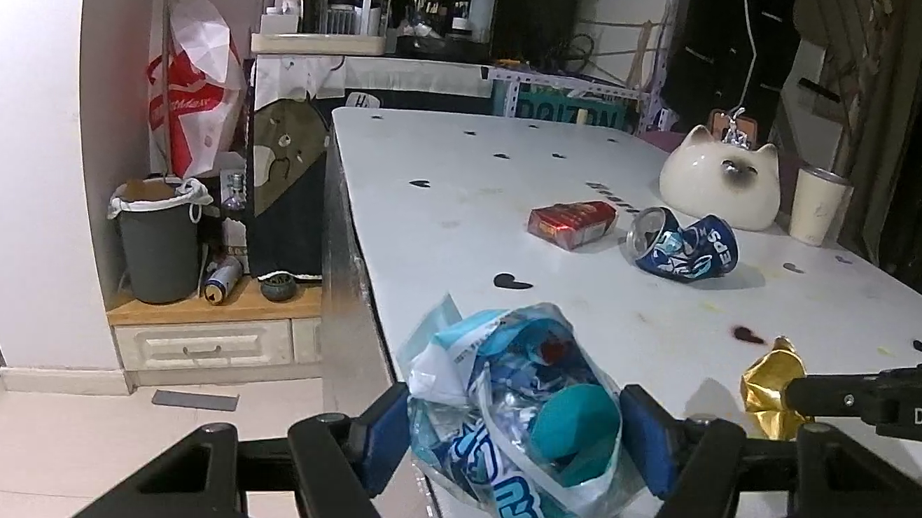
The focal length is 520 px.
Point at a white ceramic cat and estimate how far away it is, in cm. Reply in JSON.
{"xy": [707, 177], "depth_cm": 64.9}
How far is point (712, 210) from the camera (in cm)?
65.8
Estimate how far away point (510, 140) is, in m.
0.926
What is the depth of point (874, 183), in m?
2.273
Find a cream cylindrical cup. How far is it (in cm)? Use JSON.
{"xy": [820, 190], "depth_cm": 62.6}
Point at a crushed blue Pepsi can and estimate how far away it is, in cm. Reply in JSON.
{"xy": [699, 250], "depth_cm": 45.6}
